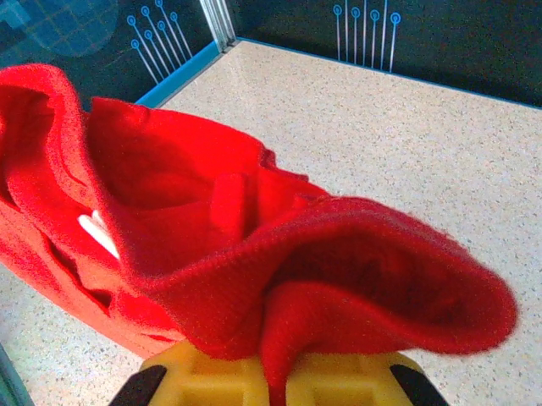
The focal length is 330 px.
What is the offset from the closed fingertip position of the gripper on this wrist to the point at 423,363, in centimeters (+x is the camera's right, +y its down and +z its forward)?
(14.7, 12.0, 23.0)

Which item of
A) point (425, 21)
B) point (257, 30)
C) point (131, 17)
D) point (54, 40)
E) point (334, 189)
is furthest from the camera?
point (257, 30)

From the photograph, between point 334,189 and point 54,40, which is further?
point 54,40

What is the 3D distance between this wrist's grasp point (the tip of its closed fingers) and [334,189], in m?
0.387

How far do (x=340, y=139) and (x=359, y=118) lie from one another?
5.5 cm

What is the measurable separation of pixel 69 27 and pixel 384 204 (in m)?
0.611

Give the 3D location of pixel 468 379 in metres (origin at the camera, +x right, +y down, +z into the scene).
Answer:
(0.184, 0.162, 0.307)

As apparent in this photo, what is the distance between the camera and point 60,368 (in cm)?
39.7

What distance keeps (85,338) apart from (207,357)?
432 millimetres

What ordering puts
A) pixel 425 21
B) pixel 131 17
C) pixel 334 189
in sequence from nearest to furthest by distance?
pixel 334 189 → pixel 425 21 → pixel 131 17

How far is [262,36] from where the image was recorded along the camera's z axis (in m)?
0.757

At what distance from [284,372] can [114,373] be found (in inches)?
15.88

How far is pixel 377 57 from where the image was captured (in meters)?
0.603

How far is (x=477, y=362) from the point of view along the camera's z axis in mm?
314

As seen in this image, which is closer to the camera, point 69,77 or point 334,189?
point 334,189

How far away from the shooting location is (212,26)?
2.569ft

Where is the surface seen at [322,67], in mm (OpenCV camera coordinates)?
(97, -270, 641)

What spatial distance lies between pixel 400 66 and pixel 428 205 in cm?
30.2

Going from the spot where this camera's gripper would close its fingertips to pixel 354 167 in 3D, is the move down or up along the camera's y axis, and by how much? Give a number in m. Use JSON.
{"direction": "up", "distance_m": 0.091}

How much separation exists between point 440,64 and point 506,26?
0.337ft

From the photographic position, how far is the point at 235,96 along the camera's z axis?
0.646 m

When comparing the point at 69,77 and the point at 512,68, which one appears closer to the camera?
the point at 512,68

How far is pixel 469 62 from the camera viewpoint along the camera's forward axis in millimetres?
508

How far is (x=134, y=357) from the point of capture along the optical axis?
386mm

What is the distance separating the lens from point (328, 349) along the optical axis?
6.7 cm

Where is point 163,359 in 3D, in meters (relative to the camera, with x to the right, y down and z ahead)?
(-0.022, 0.031, 0.066)

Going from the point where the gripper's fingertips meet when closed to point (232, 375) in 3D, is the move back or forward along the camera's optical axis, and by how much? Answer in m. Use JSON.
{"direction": "back", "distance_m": 0.032}
